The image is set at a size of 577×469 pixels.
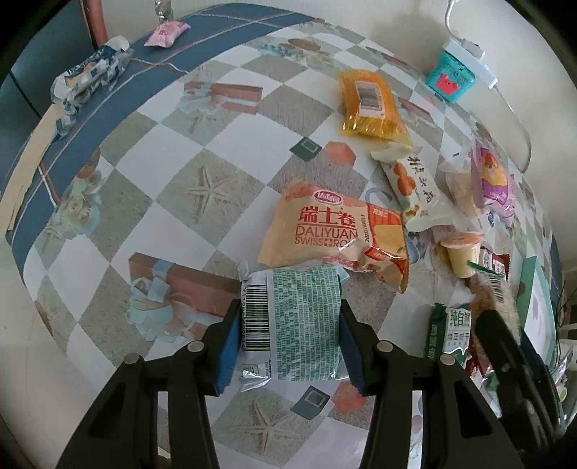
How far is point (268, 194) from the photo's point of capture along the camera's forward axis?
164mm

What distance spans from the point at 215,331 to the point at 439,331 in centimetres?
16.9

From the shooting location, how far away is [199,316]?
13.6 centimetres

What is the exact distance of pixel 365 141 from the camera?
195 mm

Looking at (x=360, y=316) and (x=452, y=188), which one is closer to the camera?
(x=360, y=316)

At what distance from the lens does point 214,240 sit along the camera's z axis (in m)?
0.15

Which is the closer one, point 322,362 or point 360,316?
point 322,362

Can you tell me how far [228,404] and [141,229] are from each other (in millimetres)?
143

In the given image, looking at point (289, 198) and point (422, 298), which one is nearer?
point (289, 198)

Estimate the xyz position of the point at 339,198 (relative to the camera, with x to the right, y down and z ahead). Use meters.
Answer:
(0.032, -0.030, 0.132)

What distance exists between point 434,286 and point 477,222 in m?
0.13

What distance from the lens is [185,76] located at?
0.19 meters

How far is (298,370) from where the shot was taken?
0.10 m

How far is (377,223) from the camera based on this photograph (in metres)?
0.13

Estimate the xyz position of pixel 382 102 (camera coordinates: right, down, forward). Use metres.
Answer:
(0.088, -0.135, 0.160)

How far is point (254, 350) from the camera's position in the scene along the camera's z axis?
0.10 metres

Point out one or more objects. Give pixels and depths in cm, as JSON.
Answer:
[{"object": "desk", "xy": [118, 202], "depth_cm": 14.4}, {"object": "yellow packet", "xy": [371, 105], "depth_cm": 16.0}, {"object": "green-printed packet", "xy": [292, 324], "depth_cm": 10.3}, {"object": "Swiss roll bag", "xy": [335, 234], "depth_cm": 12.3}]

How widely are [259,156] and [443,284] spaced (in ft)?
0.67
